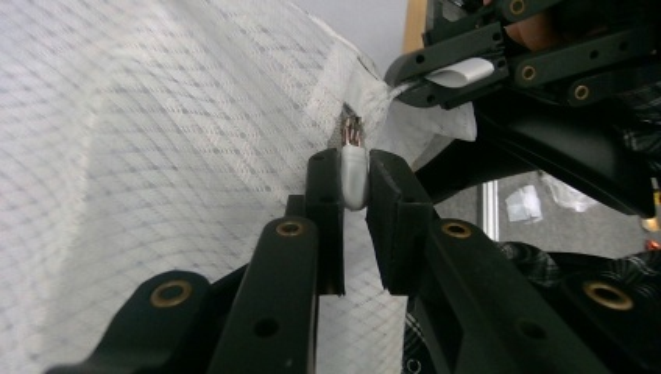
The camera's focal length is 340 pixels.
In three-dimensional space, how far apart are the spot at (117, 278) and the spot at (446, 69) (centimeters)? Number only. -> 14.3
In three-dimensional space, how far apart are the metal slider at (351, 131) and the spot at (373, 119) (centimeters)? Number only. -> 1.6
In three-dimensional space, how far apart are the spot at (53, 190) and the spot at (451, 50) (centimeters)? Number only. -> 15.1
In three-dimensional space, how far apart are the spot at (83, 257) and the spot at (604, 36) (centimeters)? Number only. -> 20.4
